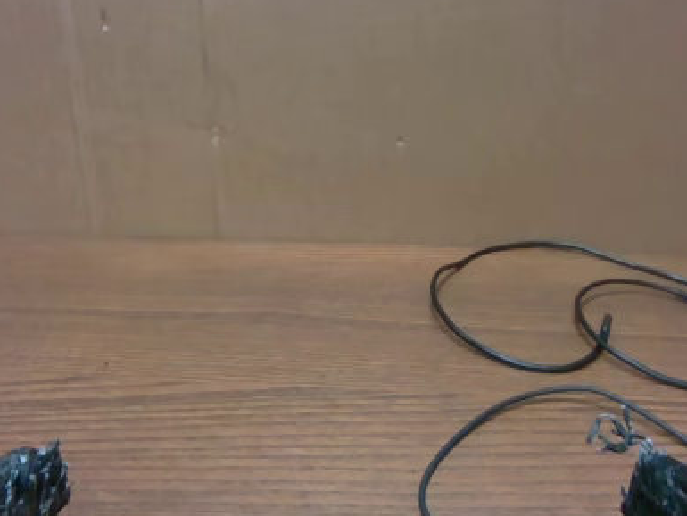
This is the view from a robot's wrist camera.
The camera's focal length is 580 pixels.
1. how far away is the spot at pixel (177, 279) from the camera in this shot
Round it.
Close to 22 inches.
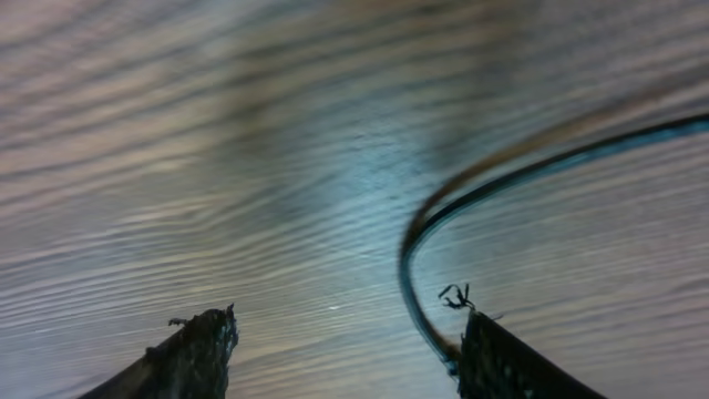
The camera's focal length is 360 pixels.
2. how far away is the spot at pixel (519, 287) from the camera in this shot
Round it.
Close to 6 inches.
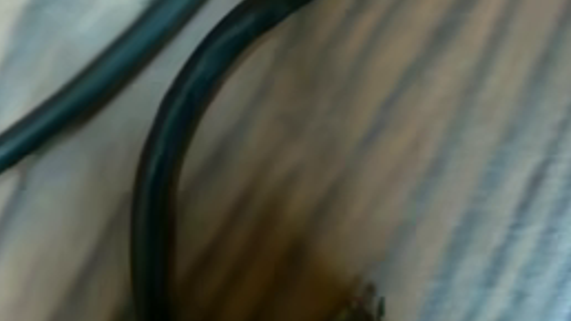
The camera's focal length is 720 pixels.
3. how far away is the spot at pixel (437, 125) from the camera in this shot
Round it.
Close to 4 inches.
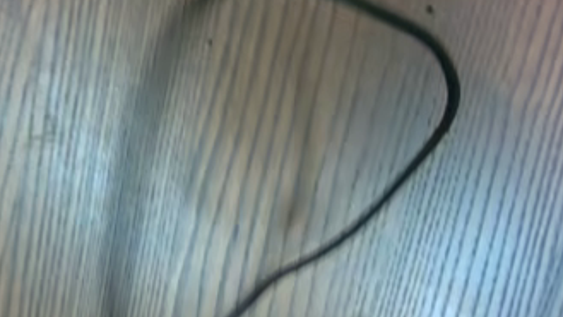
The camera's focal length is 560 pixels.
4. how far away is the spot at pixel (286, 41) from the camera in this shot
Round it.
Close to 12 inches.
